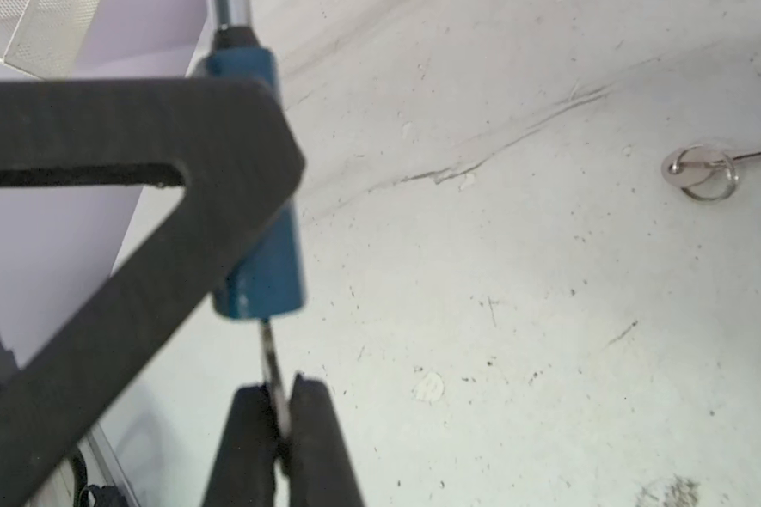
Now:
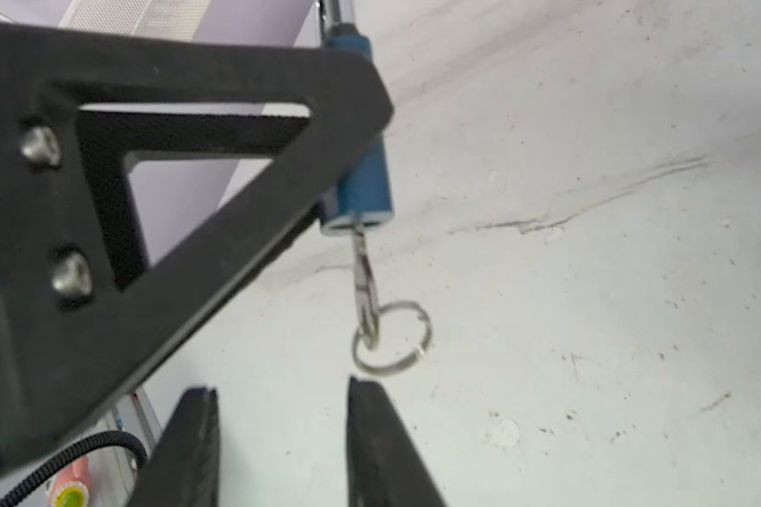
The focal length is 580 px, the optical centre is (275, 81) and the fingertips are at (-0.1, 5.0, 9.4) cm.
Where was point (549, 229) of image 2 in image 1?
[462, 175]
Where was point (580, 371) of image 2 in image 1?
[498, 316]
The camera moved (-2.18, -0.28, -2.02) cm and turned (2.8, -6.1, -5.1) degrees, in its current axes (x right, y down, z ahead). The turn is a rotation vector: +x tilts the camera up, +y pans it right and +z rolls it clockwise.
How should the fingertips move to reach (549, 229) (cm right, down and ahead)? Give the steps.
Same point in image 1: (462, 175)
Lens distortion: small
Without the rotation = (462, 175) rotated by (-2.8, 6.1, 5.1) degrees = (524, 229)
Disparity in x = 524 − 549 = -25 px
Pixels from centre = 524 − 275 = 249 px
Depth = (focal length × move right − pixels from centre × move ahead) ÷ disparity = (580 × (-2.18) − 249 × (-2.02)) ÷ (-25) = (-1264.4 − (-502.98)) ÷ (-25) = -761.42 ÷ (-25) = 30.5 cm
Right of the camera ≈ 14.4 cm
Down from the camera ≈ 7.2 cm
Offset = (right, down, depth) − fingertips = (14.4, 7.2, 30.5) − (-0.1, 5.0, 9.4) = (14.5, 2.2, 21.1) cm
If I closed now, would that point be between the fingertips? no
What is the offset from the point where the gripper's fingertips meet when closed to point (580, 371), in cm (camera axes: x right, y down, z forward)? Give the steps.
Same point in image 1: (498, 316)
Lens distortion: small
Without the rotation = (498, 316) rotated by (-2.8, 6.1, 5.1) degrees = (553, 385)
Disparity in x = 553 − 580 = -27 px
Pixels from centre = 553 − 275 = 278 px
Depth = (focal length × move right − pixels from centre × move ahead) ÷ disparity = (580 × (-2.18) − 278 × (-2.02)) ÷ (-27) = (-1264.4 − (-561.56)) ÷ (-27) = -702.84 ÷ (-27) = 26.0 cm
Right of the camera ≈ 13.7 cm
Down from the camera ≈ 12.2 cm
Offset = (right, down, depth) − fingertips = (13.7, 12.2, 26.0) − (-0.1, 5.0, 9.4) = (13.8, 7.2, 16.6) cm
If I closed now, would that point be between the fingertips? no
